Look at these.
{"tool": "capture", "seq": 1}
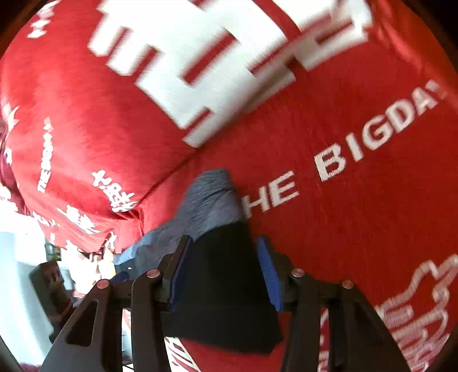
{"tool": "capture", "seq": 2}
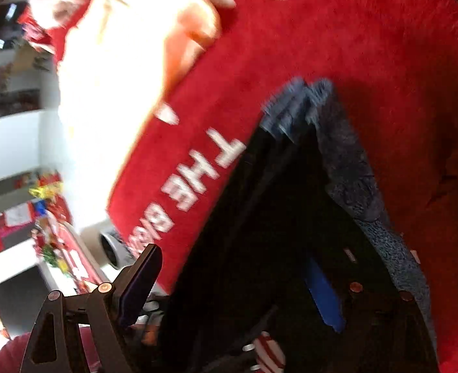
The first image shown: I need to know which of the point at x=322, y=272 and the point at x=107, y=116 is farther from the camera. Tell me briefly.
The point at x=107, y=116 is deeper.
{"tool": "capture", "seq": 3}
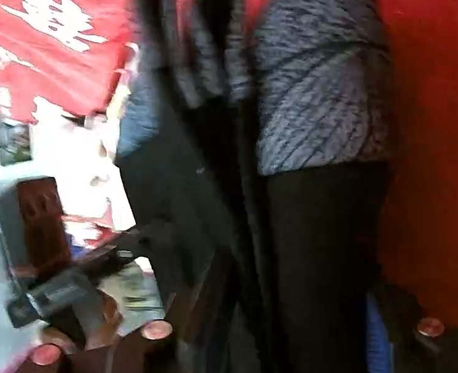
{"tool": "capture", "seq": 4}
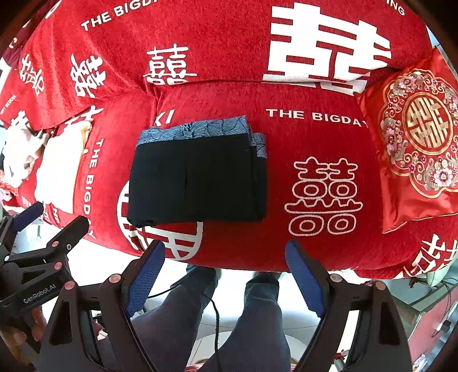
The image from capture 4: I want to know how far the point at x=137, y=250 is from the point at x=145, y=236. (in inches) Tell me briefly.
Roughly 3.2 inches.
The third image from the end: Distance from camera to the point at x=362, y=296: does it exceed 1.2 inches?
Yes
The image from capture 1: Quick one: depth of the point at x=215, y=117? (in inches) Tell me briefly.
Close to 8.8 inches.
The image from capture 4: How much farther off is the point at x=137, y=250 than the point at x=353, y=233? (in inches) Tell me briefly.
5.1 inches, approximately.
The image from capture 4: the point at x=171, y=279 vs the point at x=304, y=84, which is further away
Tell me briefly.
It would be the point at x=171, y=279.
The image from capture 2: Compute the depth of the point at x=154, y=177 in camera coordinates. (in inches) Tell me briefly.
Close to 8.9 inches.
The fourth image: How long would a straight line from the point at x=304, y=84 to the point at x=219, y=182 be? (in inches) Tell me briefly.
About 15.1 inches.
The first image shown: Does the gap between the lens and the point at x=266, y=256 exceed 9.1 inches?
No
